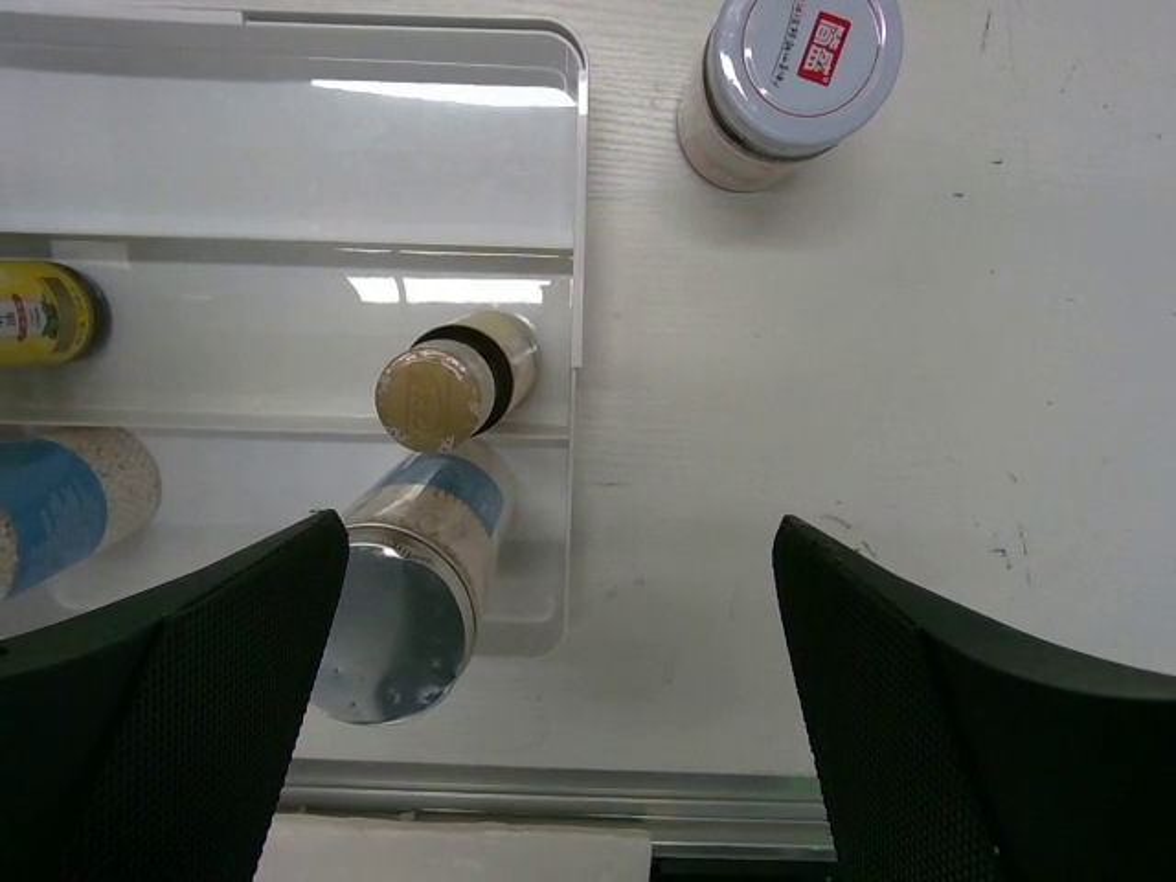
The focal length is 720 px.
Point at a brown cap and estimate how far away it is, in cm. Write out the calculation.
Location: (430, 405)
Edge pixels: (403, 353), (453, 445)
Size in the image = sqrt((453 - 403)**2 + (445 - 353)**2) = 105 px
Physical size ~ 2.7 cm
Distance = focal length * physical size / size in the image = 720 * 2.7 / 105 = 18.5 cm
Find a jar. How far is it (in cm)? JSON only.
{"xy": [794, 74], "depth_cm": 23.0}
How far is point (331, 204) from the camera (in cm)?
32.0
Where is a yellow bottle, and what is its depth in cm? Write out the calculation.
Location: (56, 316)
Edge pixels: (55, 263), (55, 364)
Size in the image = 364 - 263 = 101 px
Physical size ~ 4.3 cm
Distance = focal length * physical size / size in the image = 720 * 4.3 / 101 = 30.7 cm
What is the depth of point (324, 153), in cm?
31.6
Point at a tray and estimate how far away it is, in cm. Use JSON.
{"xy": [287, 193], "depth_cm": 31.9}
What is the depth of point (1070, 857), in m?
0.063
